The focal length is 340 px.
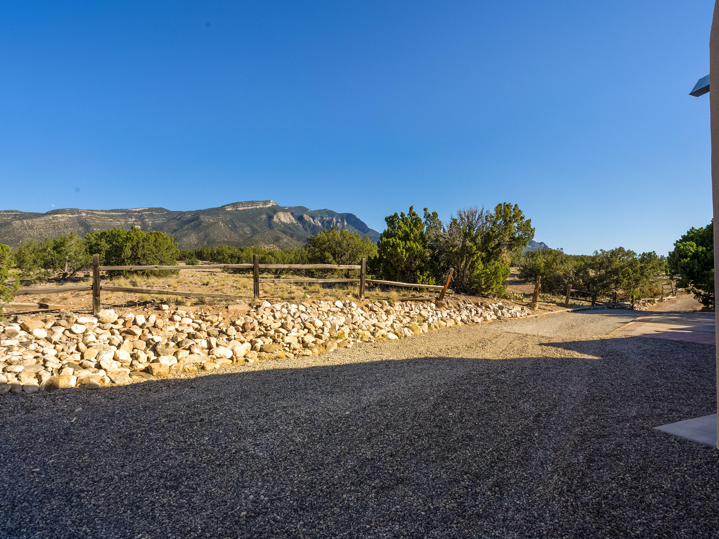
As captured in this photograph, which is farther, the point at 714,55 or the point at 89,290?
the point at 89,290

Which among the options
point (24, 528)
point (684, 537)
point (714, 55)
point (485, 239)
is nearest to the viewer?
point (684, 537)

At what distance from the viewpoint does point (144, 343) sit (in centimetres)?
609

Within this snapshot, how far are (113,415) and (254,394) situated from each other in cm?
153

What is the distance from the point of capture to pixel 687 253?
13.5m

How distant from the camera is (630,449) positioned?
2745mm

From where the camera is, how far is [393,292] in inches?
444

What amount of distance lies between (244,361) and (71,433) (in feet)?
9.80

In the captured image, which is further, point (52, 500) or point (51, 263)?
point (51, 263)

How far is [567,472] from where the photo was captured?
8.16ft

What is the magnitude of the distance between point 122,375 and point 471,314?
9.51 metres

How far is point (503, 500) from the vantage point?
2248mm

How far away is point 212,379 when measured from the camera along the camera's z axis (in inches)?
209

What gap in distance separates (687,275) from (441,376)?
15.0 meters

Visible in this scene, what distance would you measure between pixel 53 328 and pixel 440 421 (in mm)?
6381

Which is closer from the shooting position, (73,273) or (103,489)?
(103,489)

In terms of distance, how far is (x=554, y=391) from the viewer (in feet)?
13.9

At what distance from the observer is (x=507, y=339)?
787 centimetres

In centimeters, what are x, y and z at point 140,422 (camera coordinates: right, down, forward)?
(-236, 166, 374)

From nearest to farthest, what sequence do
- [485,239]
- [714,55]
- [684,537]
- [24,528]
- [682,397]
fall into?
1. [684,537]
2. [24,528]
3. [714,55]
4. [682,397]
5. [485,239]

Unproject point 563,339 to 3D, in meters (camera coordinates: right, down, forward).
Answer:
(4.81, 1.64, 7.73)

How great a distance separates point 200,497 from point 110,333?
490 cm

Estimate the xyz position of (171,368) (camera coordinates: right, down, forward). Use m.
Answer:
(-3.13, 1.65, 5.74)
